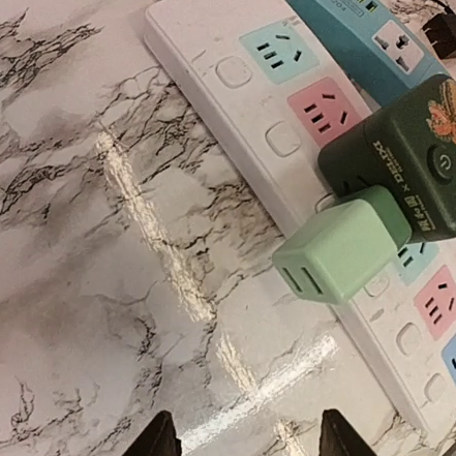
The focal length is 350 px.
In this image, the closer of the dark green plug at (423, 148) and the charger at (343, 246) to the gripper's fingertips is the charger.
Relative to the gripper's fingertips, the more distant of the white power strip and the teal outlet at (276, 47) is the teal outlet.
